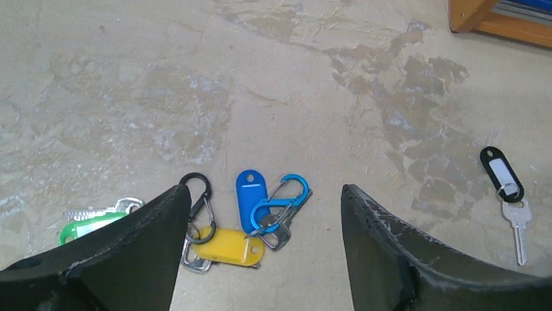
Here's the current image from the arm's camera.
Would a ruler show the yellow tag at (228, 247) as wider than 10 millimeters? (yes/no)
Yes
